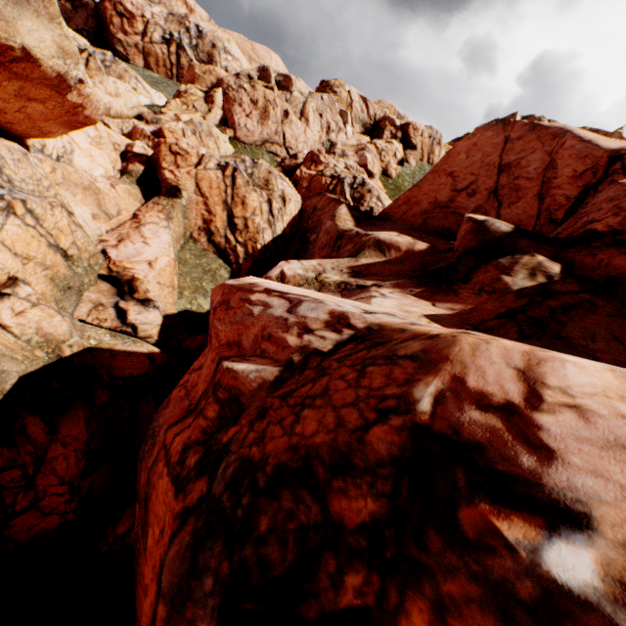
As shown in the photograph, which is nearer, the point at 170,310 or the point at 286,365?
the point at 286,365

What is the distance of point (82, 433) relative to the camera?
35.9 feet

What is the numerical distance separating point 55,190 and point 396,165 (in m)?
47.4

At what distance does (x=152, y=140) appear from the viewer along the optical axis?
27438mm

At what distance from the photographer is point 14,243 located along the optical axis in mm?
11820

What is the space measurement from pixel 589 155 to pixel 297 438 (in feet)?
78.7

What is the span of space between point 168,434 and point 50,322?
8.50m

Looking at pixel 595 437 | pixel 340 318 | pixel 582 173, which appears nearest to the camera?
pixel 595 437

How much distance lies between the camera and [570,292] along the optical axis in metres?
10.5

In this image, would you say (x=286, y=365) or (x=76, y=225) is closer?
(x=286, y=365)

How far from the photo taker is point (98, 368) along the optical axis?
13.1m

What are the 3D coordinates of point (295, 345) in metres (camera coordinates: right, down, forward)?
(-0.39, 0.75, 7.13)

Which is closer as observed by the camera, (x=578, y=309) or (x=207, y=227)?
(x=578, y=309)

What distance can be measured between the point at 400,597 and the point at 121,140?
32699mm

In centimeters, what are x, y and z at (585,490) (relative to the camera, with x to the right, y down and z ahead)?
(258, 168, 296)

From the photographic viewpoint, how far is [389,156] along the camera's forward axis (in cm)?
5162

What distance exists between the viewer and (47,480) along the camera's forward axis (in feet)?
32.3

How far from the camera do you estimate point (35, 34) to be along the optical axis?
1122 centimetres

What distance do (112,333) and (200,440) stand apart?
1058 cm

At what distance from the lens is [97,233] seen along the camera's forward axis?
18328 mm

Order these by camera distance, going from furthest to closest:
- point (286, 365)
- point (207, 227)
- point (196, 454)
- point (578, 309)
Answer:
point (207, 227) > point (578, 309) > point (286, 365) > point (196, 454)

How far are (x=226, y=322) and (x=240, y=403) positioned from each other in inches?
132

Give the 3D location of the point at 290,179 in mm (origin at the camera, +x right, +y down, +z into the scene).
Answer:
(-2554, -14836, 34781)
